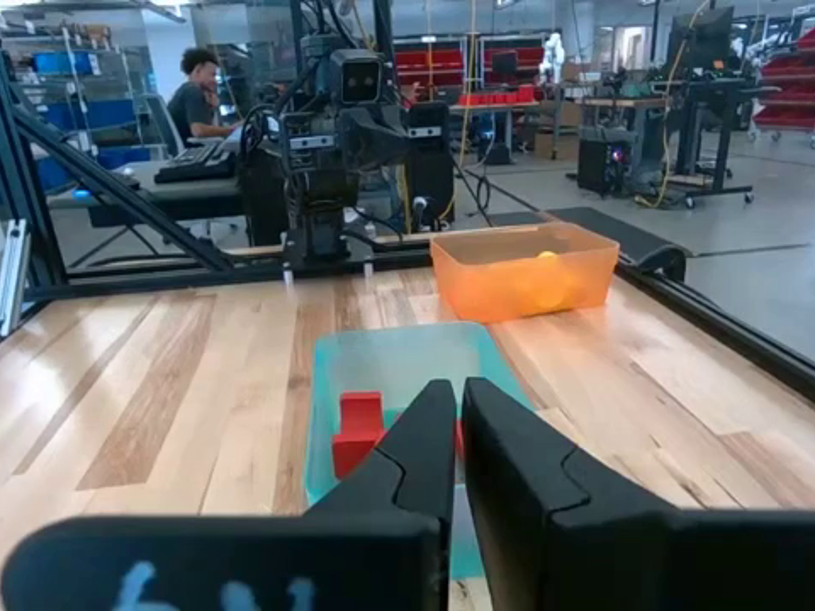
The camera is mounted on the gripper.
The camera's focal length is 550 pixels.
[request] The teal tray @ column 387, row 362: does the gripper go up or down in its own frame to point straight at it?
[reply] down
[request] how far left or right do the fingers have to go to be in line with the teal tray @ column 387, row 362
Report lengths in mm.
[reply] left by 26 millimetres
